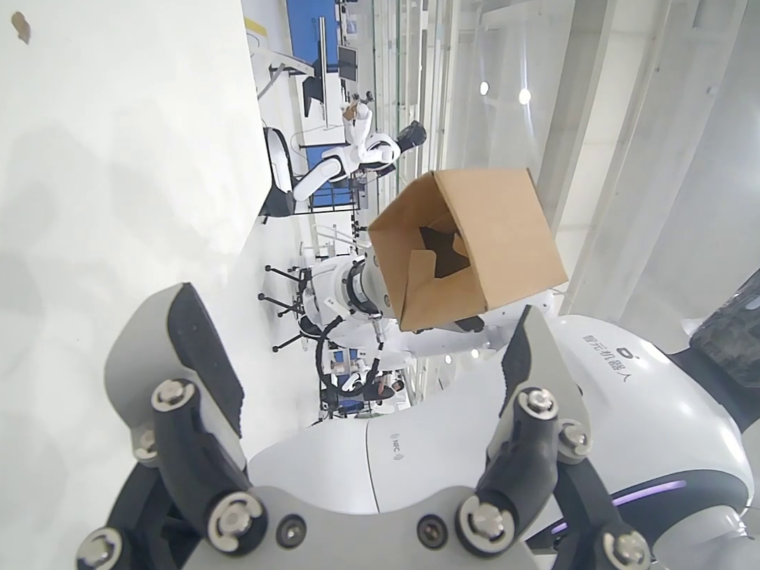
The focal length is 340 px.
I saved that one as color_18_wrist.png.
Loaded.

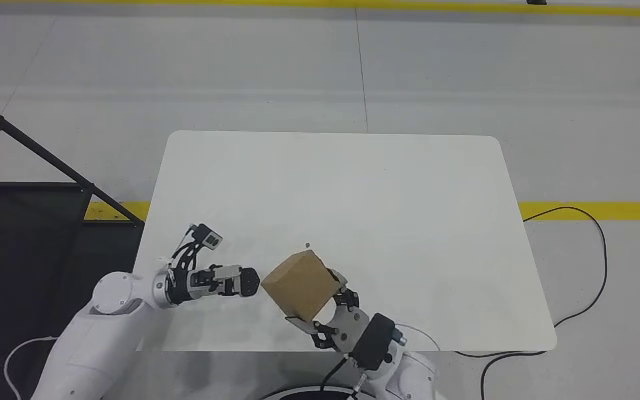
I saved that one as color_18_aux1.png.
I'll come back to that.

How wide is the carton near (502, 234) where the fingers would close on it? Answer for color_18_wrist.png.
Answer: 7.8 centimetres
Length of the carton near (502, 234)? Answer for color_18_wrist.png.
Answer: 11.1 centimetres
